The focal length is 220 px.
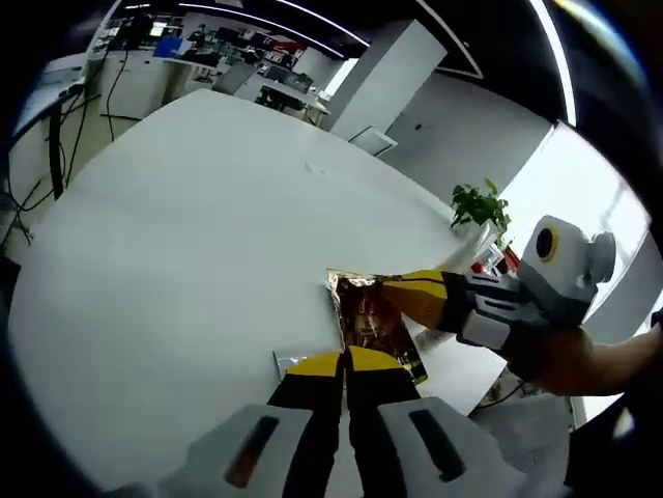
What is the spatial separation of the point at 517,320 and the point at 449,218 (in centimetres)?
125.6

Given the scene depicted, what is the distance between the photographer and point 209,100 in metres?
0.555

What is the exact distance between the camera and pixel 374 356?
3.50 inches

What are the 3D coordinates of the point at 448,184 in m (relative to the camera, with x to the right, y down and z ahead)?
(1.505, -0.869, 2.606)

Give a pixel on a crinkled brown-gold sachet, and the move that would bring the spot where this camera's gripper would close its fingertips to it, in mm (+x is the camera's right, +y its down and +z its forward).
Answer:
(365, 316), offset (23, -1, 28)

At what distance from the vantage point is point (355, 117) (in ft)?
8.309

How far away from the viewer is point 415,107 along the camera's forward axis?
304.7 centimetres

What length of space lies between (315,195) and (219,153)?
218 mm

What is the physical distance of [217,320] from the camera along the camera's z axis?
16.9 cm

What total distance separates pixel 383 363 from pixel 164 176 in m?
0.350

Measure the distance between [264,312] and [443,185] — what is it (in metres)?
3.036

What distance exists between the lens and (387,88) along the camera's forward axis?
7.480 feet

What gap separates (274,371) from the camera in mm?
166

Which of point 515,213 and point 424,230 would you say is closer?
point 424,230

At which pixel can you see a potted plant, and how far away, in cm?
(479, 205), 88.7 cm

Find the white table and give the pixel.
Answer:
(186, 228)

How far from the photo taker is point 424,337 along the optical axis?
0.920ft

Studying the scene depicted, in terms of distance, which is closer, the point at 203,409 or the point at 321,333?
the point at 203,409

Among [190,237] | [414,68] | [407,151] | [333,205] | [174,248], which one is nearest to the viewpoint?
[174,248]

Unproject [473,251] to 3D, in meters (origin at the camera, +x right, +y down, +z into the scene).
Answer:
(0.172, 0.004, 0.236)

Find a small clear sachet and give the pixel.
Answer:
[284,361]
